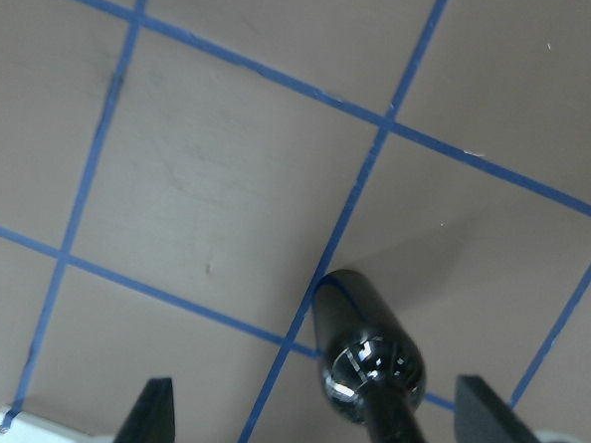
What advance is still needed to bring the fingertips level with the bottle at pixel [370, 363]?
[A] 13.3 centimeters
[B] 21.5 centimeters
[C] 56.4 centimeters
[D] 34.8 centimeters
A
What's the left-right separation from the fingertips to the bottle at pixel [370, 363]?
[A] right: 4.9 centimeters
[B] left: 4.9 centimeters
A
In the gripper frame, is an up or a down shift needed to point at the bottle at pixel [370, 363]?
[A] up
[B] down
B
